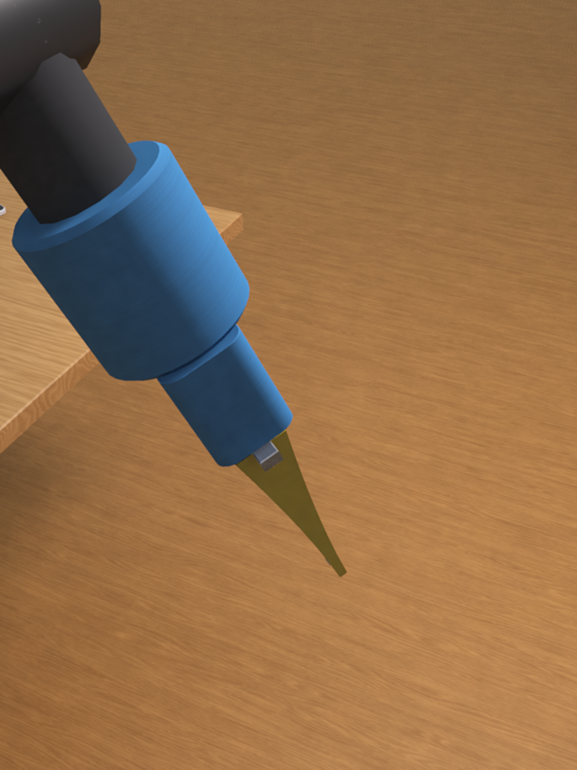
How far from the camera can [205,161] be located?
3.179m

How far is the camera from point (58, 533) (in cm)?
182.0

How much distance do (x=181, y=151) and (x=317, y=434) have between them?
1.600 m

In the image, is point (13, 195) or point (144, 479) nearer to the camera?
point (13, 195)

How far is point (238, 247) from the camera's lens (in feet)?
8.848

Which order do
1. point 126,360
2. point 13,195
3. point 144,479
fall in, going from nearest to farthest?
point 126,360
point 13,195
point 144,479

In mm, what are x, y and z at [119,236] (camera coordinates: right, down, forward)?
(-63, -55, 339)

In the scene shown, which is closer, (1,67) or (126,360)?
(1,67)

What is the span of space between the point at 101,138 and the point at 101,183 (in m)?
0.016

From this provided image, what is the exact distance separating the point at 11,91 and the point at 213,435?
0.512 feet

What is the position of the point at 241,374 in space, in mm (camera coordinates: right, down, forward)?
(-20, -4, 381)

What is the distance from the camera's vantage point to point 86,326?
36.7 centimetres

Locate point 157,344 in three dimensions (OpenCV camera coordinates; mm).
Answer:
(-52, -16, 365)

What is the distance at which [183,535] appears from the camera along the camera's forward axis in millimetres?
1806

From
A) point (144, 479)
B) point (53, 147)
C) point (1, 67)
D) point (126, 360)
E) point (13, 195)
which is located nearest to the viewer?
point (1, 67)

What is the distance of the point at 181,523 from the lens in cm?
183.0

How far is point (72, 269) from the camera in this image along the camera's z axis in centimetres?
34.5

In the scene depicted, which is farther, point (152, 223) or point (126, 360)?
point (126, 360)

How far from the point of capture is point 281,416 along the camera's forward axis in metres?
0.398

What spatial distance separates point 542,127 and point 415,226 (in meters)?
0.898

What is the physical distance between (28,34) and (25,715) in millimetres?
1407

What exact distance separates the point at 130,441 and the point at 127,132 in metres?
1.745

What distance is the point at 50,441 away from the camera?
6.695 ft
